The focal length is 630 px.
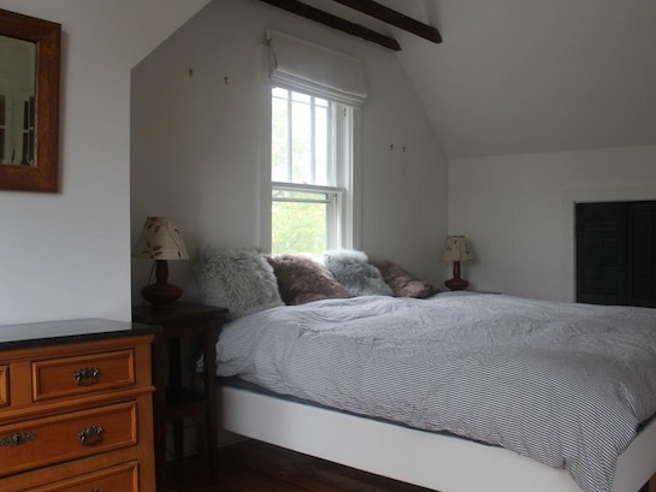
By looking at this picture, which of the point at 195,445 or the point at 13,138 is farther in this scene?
the point at 195,445

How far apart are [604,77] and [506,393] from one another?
3.21 m

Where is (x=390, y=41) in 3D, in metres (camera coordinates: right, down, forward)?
(0.50, -1.62, 5.00)

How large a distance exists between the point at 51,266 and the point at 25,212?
0.22 m

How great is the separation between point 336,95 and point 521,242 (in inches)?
85.9

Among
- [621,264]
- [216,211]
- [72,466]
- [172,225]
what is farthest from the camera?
[621,264]

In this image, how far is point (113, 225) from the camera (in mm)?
2560

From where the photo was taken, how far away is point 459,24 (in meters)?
4.71

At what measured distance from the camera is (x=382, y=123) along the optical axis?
16.7 feet

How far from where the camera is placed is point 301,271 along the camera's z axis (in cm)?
388

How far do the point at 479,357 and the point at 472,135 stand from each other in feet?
11.4

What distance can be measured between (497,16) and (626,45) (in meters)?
0.90

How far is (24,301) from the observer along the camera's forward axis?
2304 mm

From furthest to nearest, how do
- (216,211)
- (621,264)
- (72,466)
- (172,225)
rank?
(621,264) → (216,211) → (172,225) → (72,466)

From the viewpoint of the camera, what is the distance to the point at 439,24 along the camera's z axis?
480 cm

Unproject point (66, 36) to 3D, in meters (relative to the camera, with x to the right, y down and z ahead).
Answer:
(-0.98, -0.79, 2.41)

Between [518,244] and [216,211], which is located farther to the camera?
[518,244]

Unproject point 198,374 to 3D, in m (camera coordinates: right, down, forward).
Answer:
(-0.70, 0.69, 3.41)

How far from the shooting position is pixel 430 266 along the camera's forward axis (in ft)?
18.4

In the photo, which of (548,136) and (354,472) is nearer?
(354,472)

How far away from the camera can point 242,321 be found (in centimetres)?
327

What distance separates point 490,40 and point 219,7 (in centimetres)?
206

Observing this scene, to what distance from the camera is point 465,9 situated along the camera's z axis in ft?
15.0
